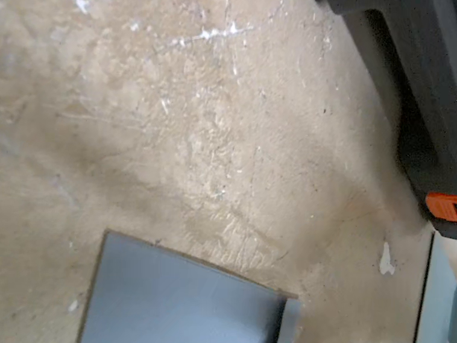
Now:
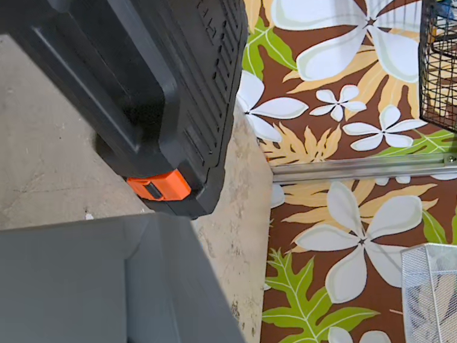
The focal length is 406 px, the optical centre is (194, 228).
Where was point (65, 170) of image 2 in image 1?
[371, 188]
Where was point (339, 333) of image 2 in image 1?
out of view
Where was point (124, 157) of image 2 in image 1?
out of view
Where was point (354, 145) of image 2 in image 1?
out of view
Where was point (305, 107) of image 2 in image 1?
out of view
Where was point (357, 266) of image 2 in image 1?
out of view
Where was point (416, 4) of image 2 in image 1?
out of view
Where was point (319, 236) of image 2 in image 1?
out of view
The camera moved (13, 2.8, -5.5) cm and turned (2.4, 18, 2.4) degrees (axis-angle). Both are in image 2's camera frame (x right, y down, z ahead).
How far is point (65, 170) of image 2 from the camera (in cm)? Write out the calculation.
Match in image 1: (371, 188)
Lens distortion: small
With the camera's turn undone = (371, 188) rotated by (-2.4, -18, -2.4) degrees = (232, 203)
Parallax in x = 232 - 65 = 167 px
Pixels from centre = 232 - 194 = 38 px
Depth = (focal length · move right - pixels from centre · move ahead) / parallax = (406 · 13 - 38 · (-5.5)) / 167 = (5278 - (-209)) / 167 = 5487 / 167 = 32.9 cm
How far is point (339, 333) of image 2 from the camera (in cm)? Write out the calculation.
Match in image 1: out of view, so can't triangulate
Estimated depth ≈ 81.8 cm
